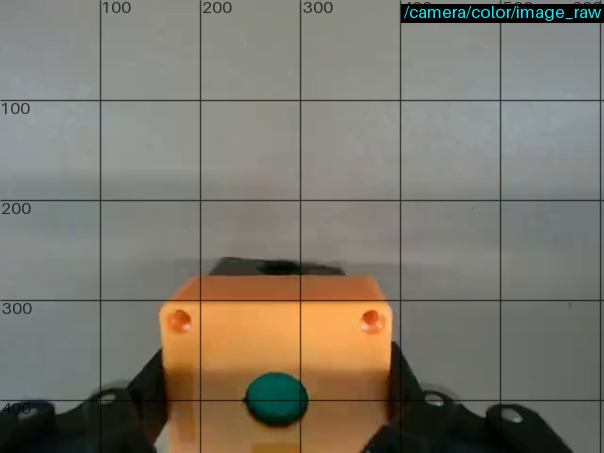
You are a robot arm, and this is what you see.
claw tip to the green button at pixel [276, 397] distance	33 mm
